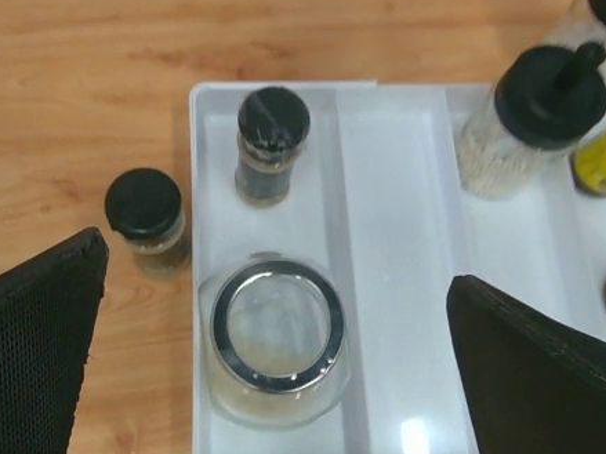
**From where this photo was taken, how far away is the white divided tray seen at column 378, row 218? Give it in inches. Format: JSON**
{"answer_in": 17.1}

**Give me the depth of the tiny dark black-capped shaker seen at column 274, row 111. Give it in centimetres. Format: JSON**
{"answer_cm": 33.7}

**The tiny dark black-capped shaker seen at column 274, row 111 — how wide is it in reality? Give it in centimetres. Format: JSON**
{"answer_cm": 3.7}

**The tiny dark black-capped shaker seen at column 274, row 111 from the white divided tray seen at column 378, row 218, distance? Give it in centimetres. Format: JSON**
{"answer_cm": 13.9}

